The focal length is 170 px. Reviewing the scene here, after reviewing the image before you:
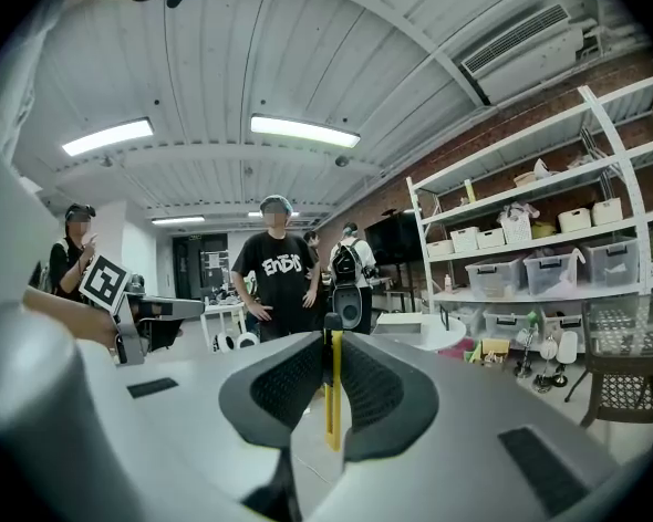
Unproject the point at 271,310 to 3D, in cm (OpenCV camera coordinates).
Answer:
(-37.7, 33.8, 110.4)

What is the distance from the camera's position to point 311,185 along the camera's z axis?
354.3 cm

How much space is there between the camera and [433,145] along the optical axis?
5.944ft

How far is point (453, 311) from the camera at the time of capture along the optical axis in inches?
65.12

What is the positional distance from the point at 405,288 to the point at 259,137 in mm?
2990

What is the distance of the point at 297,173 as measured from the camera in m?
2.978

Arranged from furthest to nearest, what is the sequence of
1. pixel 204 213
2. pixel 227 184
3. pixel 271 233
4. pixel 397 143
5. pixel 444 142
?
pixel 204 213, pixel 227 184, pixel 397 143, pixel 444 142, pixel 271 233

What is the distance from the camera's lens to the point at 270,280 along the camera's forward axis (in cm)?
112.2

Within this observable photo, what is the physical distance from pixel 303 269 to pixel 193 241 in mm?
5373

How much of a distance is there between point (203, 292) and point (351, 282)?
2.165 metres

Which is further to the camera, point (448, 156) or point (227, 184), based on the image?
point (227, 184)

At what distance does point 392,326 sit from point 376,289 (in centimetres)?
269.5

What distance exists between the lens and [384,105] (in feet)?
5.010

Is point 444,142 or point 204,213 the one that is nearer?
point 444,142

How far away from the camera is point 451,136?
5.178 feet

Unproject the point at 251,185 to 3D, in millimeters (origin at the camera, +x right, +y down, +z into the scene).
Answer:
(-1542, -1544, 3114)

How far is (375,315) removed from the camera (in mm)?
3303

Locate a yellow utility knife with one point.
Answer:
(331, 390)
